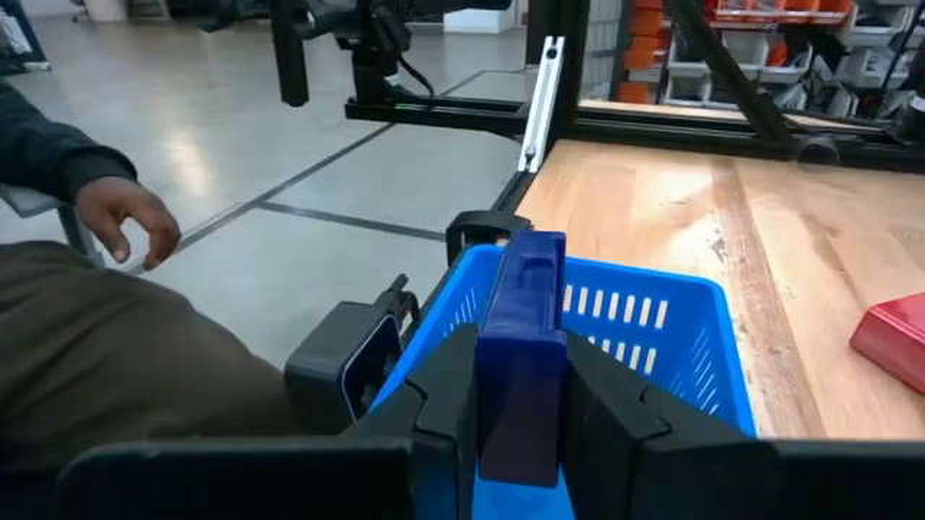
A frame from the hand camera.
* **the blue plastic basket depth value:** 20 centimeters
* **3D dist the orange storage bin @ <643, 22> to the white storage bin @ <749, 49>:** 56 centimeters
